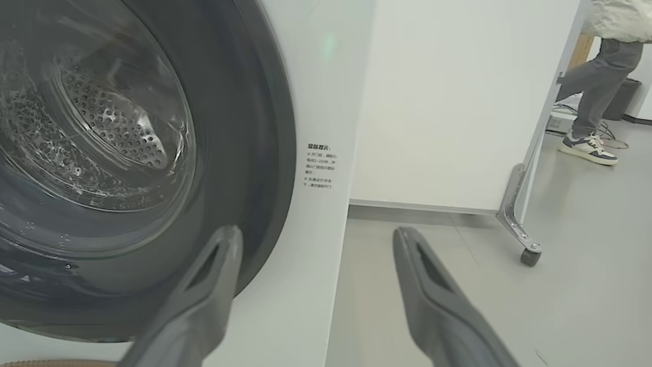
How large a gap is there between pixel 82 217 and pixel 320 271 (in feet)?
0.88

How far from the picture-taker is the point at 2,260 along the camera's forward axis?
377 millimetres

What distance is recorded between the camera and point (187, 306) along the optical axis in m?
0.07

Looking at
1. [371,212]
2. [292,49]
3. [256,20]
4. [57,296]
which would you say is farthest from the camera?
[371,212]

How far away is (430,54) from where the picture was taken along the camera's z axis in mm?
994

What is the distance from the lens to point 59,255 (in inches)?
15.36

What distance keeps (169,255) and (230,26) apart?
8.58 inches

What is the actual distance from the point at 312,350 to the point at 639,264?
1.07 m

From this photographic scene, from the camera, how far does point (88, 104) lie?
377 mm

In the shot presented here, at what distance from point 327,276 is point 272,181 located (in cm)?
14.5

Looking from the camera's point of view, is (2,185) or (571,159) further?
(571,159)

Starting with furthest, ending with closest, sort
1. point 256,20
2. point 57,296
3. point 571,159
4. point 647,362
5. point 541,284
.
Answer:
point 571,159 > point 541,284 > point 647,362 > point 57,296 > point 256,20

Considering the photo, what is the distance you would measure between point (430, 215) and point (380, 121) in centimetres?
36.8

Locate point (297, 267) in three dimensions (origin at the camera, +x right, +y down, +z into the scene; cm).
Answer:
(-3.1, 9.0, 41.5)

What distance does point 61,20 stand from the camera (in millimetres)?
326

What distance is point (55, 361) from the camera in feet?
1.48

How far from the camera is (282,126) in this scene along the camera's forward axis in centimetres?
31.7

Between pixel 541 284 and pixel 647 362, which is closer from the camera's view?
pixel 647 362

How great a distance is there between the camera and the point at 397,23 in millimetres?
964

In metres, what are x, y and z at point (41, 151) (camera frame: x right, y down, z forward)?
(-0.295, -0.035, 0.392)

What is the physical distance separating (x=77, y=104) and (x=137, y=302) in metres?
0.20

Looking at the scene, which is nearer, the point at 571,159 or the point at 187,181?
the point at 187,181

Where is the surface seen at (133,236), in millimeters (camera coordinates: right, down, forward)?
(-207, 55, 404)
